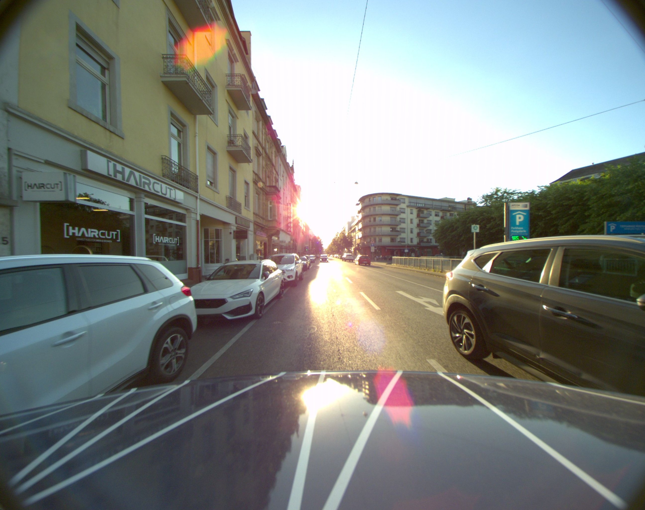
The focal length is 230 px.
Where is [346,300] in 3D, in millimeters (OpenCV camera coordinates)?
(792, 1540, 8093)

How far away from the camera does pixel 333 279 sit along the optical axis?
14775 mm

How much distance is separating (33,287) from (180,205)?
930 centimetres

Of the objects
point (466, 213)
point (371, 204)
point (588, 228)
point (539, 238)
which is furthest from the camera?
point (371, 204)

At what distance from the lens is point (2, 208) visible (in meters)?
4.37

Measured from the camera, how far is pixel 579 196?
723 inches

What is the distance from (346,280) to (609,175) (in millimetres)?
18773

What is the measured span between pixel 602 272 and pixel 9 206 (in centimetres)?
919

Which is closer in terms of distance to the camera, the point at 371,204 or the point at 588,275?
the point at 588,275

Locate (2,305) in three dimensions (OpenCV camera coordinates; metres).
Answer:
(-2.41, 0.36, 1.70)

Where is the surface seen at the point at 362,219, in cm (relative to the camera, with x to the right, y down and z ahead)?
(1243, -1212, 7255)

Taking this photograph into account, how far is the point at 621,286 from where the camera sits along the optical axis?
64.8 inches

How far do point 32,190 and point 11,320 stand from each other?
5.03 meters

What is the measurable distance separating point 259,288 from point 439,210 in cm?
7620

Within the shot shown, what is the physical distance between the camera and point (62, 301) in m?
1.83

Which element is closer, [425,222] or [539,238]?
[539,238]

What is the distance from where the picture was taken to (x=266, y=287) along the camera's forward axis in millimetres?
6373

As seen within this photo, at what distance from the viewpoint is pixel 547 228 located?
20.2 m

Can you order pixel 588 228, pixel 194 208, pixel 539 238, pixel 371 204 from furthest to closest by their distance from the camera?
pixel 371 204 → pixel 539 238 → pixel 588 228 → pixel 194 208

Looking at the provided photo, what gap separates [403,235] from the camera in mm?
64385

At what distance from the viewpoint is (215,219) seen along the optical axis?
1323 cm

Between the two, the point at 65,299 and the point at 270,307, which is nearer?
the point at 65,299

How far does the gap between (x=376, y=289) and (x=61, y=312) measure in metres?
9.64
